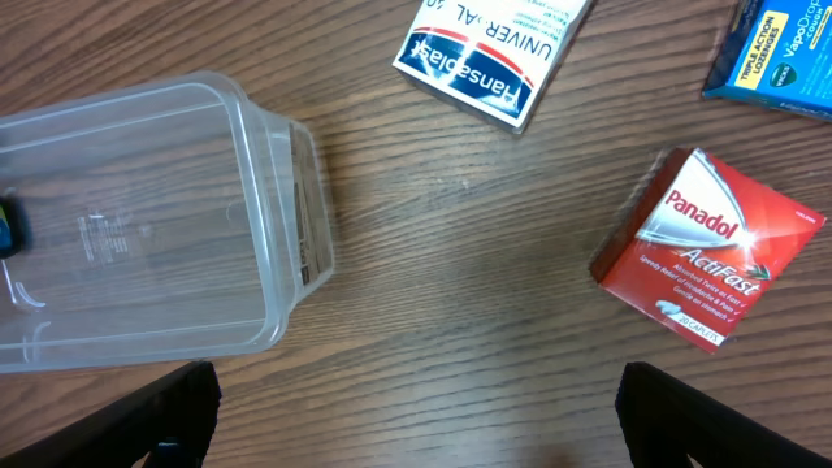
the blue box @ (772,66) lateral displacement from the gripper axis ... right: 17.3cm
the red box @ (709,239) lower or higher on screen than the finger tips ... higher
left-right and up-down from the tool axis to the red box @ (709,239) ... right: 15.2cm, then down: 2.2cm
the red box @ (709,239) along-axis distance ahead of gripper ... 12.4cm
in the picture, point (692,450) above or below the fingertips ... below
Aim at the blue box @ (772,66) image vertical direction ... up
